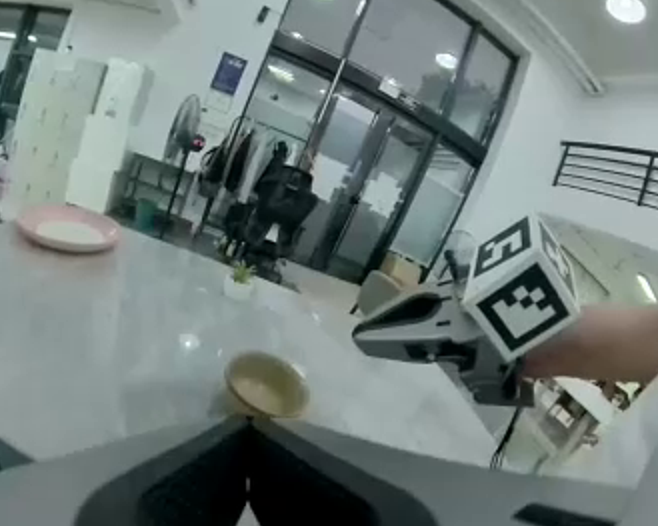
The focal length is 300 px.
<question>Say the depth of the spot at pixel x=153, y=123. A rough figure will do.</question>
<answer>Depth: 292 cm.</answer>
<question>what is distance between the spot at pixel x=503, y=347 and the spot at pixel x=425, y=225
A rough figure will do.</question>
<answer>approx 479 cm</answer>
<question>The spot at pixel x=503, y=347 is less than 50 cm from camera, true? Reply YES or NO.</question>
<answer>YES</answer>
